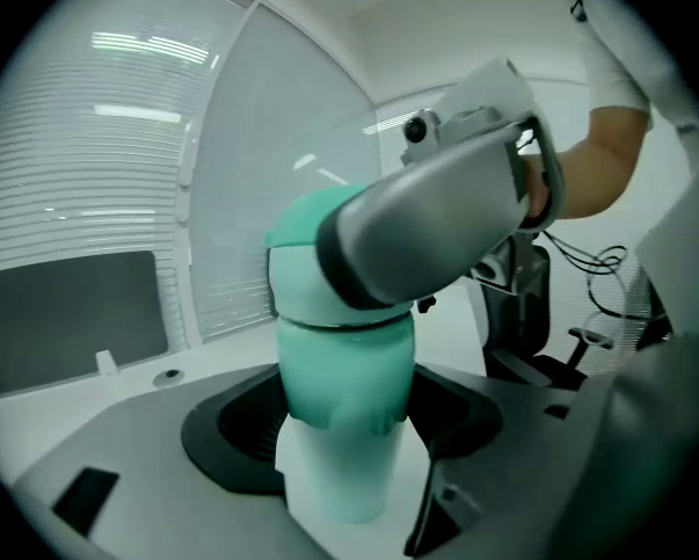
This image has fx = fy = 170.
* **distance from camera to the spot at pixel [272, 372] (centimeters):** 7
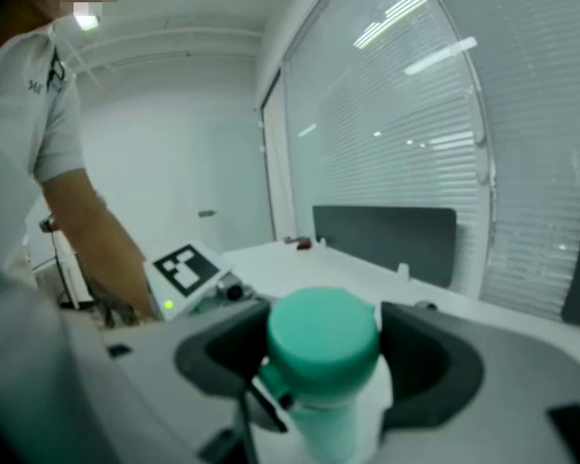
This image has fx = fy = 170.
* **distance from camera to the spot at pixel [431, 108] (centimeters):** 33
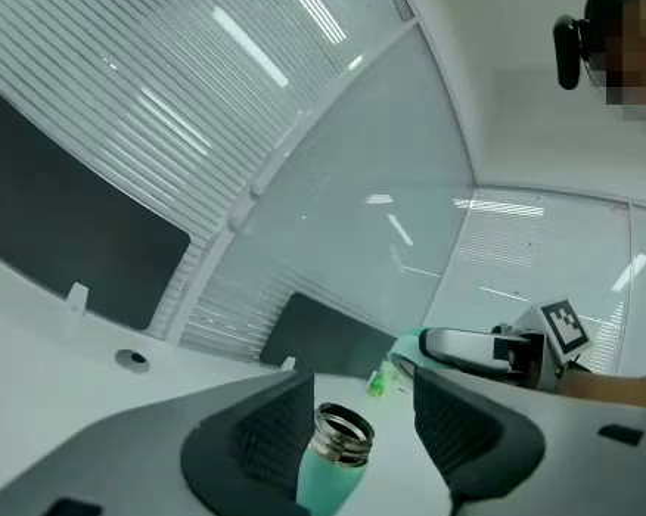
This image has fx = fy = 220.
* **distance from camera to the spot at pixel [403, 81] (centimeters):** 80
